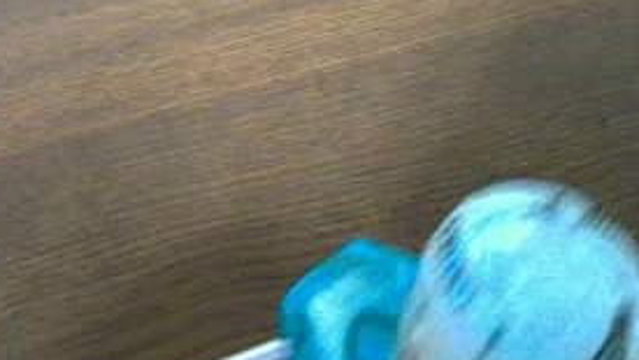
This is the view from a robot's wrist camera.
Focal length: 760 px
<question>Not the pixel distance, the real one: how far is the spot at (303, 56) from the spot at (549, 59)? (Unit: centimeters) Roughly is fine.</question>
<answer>10 cm.</answer>
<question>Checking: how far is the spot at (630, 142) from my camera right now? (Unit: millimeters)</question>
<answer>284 mm.</answer>
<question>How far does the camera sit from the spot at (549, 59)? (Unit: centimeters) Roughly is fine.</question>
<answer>30 cm.</answer>
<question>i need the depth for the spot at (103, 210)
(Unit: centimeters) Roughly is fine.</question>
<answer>30 cm.</answer>
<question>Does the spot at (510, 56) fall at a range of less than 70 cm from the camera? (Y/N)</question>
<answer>Y.</answer>
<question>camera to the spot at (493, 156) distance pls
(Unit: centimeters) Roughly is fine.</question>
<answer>29 cm.</answer>
